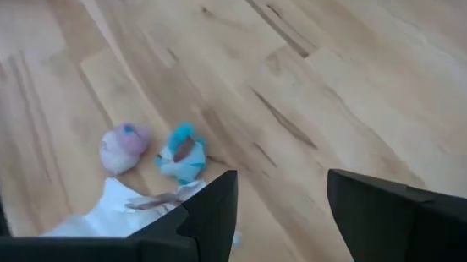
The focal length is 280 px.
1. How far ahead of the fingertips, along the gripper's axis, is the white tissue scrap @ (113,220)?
Looks like 120 mm.
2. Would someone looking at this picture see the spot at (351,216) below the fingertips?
Yes.
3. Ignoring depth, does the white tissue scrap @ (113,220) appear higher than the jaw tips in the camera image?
No.
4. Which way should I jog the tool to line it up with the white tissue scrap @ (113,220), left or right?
Left, judging by the image.
